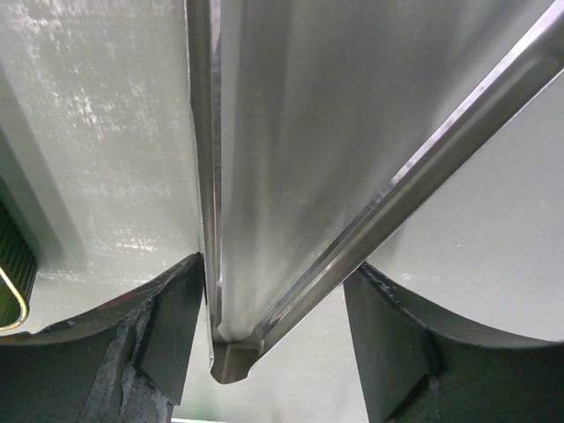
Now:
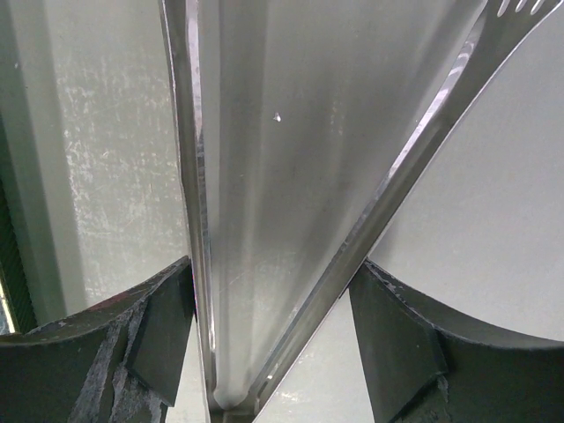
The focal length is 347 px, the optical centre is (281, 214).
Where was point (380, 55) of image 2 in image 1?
out of view
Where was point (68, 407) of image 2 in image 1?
on the gripper
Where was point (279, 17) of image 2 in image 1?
out of view
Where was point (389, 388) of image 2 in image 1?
on the gripper
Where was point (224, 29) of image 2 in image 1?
out of view
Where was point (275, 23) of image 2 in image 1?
out of view
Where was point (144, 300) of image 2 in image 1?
on the gripper
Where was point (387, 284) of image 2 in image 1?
on the gripper
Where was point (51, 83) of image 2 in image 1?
out of view
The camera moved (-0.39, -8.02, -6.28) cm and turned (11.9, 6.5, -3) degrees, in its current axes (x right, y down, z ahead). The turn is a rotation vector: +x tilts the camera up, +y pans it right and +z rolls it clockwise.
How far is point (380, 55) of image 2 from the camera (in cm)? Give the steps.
Same point in image 1: out of view, so can't triangulate
Depth: about 11.4 cm
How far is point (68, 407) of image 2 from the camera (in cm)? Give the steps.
Same point in image 1: it moves with the camera, so can't triangulate
Depth: about 6.0 cm
